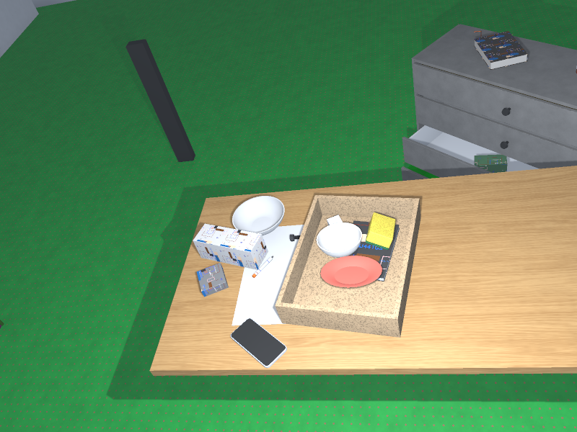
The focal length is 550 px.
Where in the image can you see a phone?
[258, 343]

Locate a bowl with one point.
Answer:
(259, 214)

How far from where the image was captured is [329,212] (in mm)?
1635

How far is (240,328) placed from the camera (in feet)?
4.640

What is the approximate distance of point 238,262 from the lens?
1.571 metres

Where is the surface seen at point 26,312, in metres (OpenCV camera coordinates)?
(-1.259, 0.463, 2.651)

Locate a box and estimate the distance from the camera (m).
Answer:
(212, 279), 1.535 m

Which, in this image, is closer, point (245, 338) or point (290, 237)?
point (245, 338)

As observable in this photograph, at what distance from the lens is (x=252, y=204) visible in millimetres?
1716

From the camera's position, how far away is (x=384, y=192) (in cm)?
167.1

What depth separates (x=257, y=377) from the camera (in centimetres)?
211.5

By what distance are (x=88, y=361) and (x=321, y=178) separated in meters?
1.413

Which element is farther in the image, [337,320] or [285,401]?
[285,401]

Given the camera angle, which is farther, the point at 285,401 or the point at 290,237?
the point at 285,401

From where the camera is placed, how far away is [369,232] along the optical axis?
1.436 m

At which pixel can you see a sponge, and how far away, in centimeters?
(381, 231), 144.5 centimeters

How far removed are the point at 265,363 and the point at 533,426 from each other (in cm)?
99.9

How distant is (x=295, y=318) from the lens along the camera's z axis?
4.505ft

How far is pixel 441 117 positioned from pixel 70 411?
187.8 centimetres

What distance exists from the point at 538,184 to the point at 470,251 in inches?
12.37

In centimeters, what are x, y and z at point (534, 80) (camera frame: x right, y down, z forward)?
(82.5, -45.6, 184.9)
